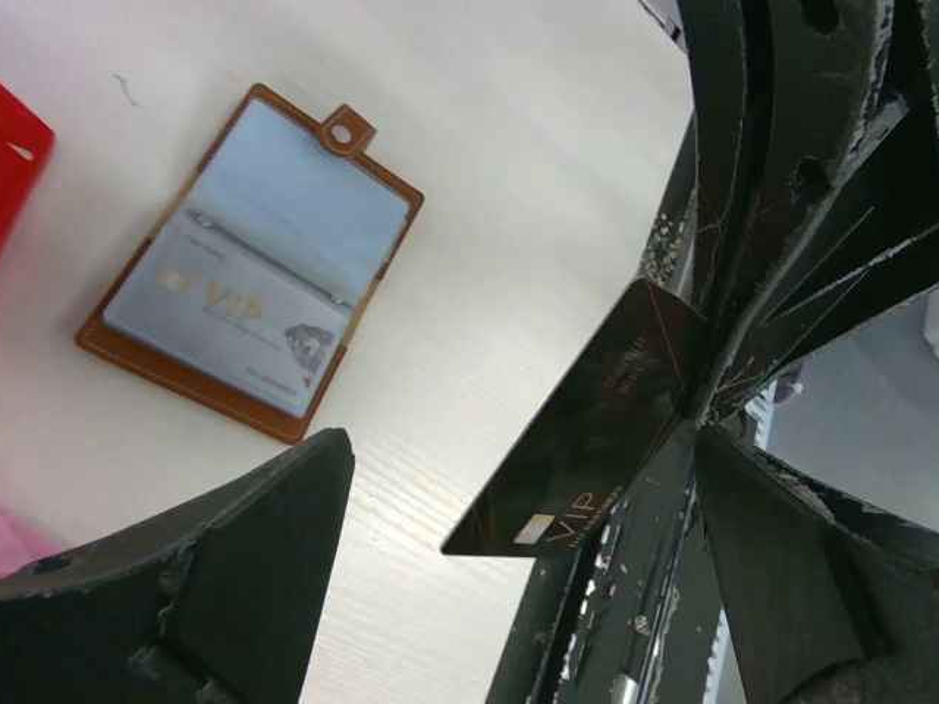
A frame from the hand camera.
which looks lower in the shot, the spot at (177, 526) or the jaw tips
The spot at (177, 526)

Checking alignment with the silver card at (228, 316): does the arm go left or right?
Left

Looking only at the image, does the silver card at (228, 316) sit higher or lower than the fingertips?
Higher

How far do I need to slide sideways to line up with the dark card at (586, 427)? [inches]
Right by 0.6 in

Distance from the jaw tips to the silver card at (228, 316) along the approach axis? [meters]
0.122 m

